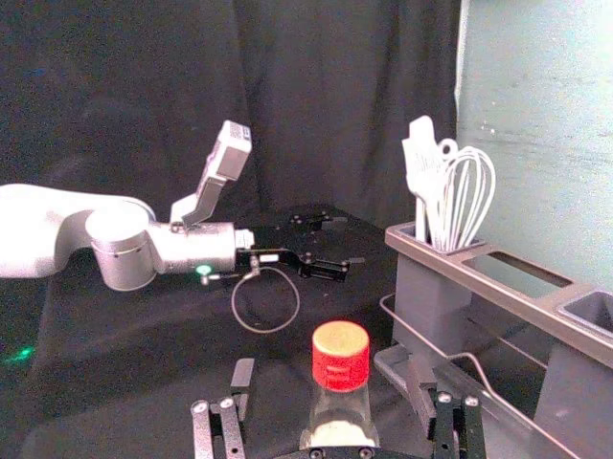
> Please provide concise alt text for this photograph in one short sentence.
A robotic workspace contains a white robotic arm, a capped bottle between gripper fingers, and a rack holding white utensils.
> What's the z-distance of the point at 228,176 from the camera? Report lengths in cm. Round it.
36 centimetres
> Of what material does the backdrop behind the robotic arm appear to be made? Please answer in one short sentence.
The backdrop appears to be made of dark fabric.
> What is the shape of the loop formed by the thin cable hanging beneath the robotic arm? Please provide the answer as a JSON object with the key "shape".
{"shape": "circular"}
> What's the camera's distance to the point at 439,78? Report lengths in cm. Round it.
85 centimetres
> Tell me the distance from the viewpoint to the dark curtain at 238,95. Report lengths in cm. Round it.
77 centimetres
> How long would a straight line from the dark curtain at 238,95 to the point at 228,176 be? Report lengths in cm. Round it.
47 centimetres
